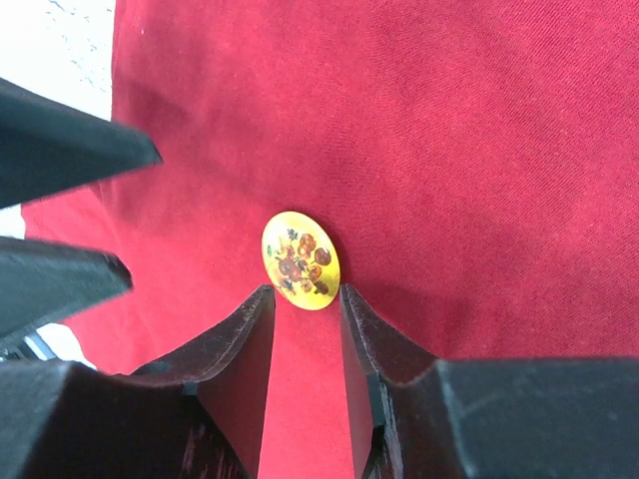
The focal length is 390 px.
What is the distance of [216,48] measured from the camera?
0.164 m

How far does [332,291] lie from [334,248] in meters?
0.019

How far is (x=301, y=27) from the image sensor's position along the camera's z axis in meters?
0.141

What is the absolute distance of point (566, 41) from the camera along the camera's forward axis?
0.101 m

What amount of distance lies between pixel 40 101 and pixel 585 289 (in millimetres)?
188

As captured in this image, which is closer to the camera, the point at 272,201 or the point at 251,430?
the point at 251,430

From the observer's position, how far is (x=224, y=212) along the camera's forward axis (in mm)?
190

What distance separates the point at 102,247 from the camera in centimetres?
27.2

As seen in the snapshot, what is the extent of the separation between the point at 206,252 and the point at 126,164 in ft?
0.219

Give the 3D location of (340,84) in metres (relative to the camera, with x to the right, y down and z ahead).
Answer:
(0.007, -0.056, 0.139)

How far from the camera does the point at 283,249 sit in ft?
0.563

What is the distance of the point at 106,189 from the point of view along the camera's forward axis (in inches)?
9.08

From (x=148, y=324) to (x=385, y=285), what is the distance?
0.183 meters

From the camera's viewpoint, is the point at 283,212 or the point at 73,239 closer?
the point at 283,212

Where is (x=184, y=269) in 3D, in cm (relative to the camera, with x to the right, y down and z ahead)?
(-7.8, 1.6, 22.2)

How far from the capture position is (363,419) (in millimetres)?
69

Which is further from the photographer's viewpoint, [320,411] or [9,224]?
[9,224]

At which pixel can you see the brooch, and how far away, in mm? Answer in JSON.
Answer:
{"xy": [300, 258], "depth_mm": 167}
